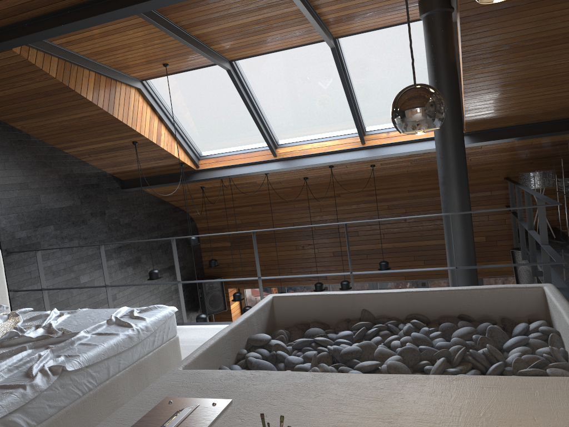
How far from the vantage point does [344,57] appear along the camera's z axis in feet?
19.2

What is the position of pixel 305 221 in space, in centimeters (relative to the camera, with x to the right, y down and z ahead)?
(41, 17, 948)

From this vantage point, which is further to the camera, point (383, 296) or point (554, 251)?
point (554, 251)

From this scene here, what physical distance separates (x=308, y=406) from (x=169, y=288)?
7.66 metres

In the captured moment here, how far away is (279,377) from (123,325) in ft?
4.41

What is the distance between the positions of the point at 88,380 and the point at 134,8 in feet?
9.05

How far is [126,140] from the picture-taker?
21.7 feet

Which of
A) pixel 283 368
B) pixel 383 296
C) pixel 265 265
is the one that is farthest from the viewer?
pixel 265 265

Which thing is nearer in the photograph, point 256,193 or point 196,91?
point 196,91

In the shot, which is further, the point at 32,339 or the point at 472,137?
the point at 472,137

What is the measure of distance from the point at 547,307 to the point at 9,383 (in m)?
2.85

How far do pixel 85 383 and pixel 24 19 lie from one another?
326cm

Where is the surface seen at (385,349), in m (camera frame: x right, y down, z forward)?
(0.53, 0.72, 2.58)

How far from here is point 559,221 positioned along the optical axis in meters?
7.81

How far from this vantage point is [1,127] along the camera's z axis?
238 inches

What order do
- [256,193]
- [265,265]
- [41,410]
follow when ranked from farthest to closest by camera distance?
[265,265], [256,193], [41,410]

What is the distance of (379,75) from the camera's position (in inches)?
239

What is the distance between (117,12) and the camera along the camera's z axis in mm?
3857

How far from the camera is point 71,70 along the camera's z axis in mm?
5333

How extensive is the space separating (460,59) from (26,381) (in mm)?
4692

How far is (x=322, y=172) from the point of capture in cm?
776

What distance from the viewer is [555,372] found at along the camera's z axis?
207 centimetres

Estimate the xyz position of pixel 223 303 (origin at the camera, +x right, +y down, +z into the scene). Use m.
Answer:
(-1.22, 1.82, 9.81)
